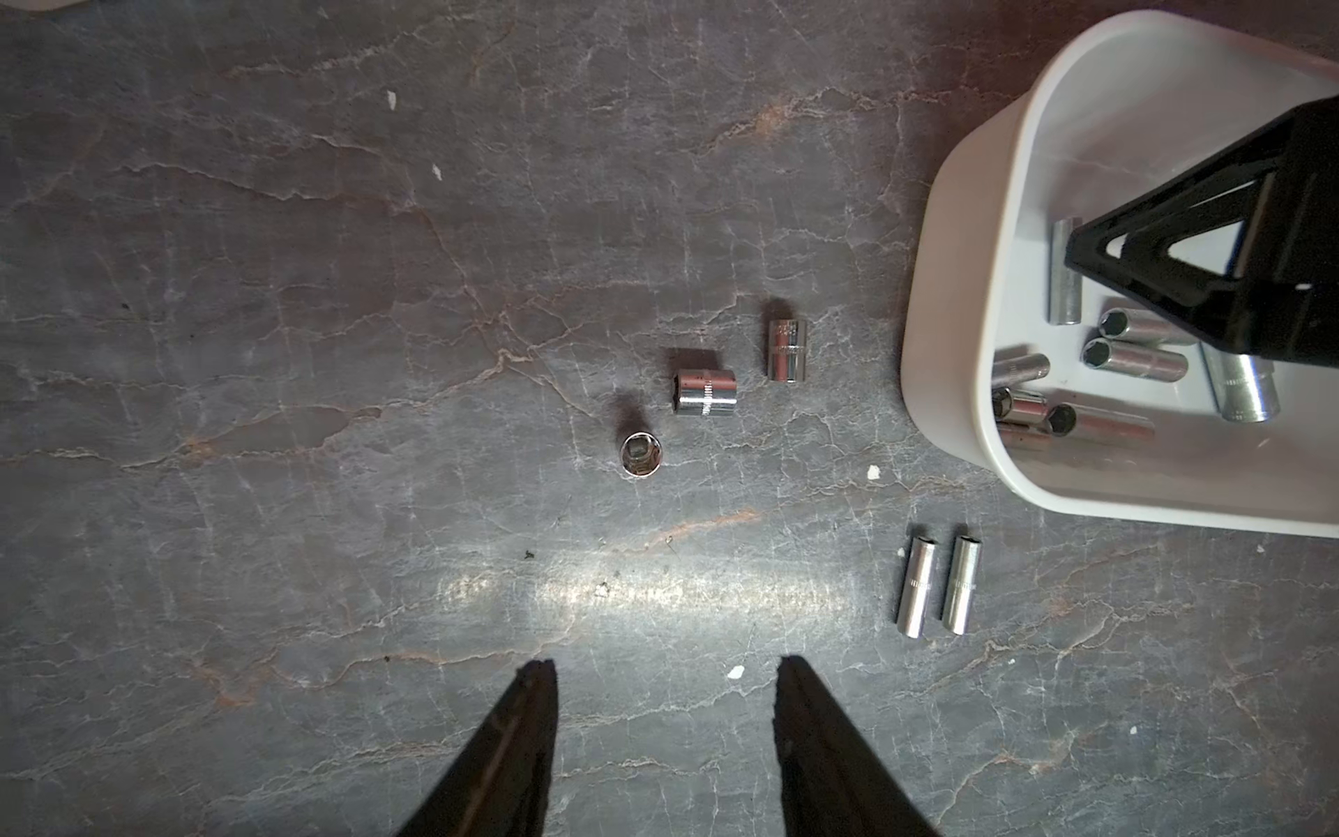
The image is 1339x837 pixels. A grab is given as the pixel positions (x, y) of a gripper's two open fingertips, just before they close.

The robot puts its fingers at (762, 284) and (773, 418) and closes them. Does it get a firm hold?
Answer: Yes

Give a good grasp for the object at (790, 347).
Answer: [[743, 349], [817, 352]]

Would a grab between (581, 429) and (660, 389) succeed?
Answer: No

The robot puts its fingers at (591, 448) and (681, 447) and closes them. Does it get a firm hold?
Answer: Yes

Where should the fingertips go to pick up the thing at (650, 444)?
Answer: [[599, 465], [675, 424]]

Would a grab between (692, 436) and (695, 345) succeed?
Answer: Yes

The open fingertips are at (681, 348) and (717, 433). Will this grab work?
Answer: Yes

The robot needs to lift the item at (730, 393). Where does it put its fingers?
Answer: [[698, 437], [699, 343]]

